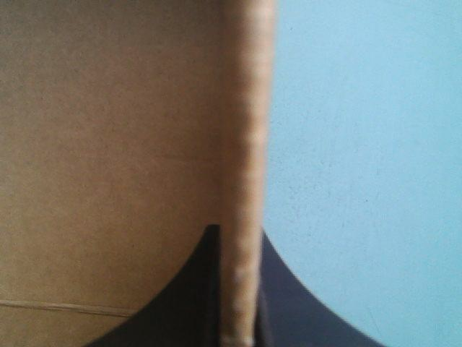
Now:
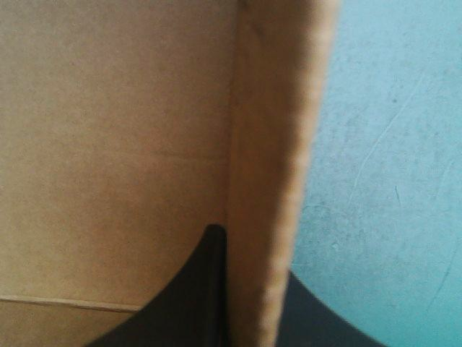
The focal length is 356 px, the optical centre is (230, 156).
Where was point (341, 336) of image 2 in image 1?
on the gripper
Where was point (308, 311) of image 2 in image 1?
on the gripper
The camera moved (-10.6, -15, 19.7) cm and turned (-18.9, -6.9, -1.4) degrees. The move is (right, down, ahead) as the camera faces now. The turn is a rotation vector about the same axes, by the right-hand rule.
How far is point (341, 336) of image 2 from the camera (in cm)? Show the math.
Match in image 1: it moves with the camera, so can't triangulate
Estimated depth ≈ 6.2 cm
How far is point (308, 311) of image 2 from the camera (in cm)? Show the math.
Match in image 1: it moves with the camera, so can't triangulate
Estimated depth ≈ 7.2 cm
